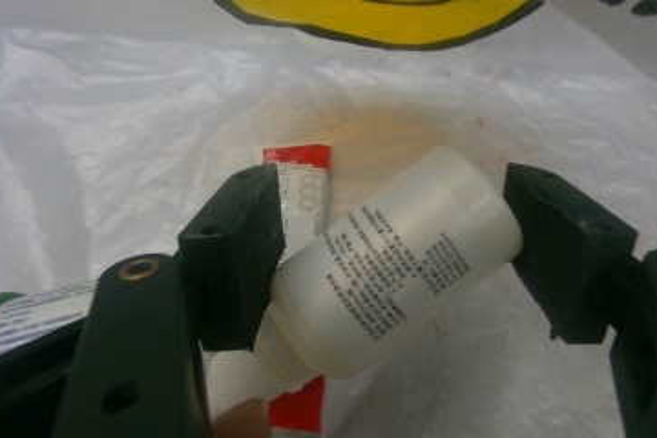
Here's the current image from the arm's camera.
Operator: How long is the small white bottle at pixel (420,243) at its longest point?
Robot: 3.1 in
Operator: For a two-finger grasp, how wide is the small white bottle at pixel (420,243)?
Robot: 1.2 in
Operator: From this vantage point, how far off is the small white bottle at pixel (420,243)?
Robot: 3.2 in
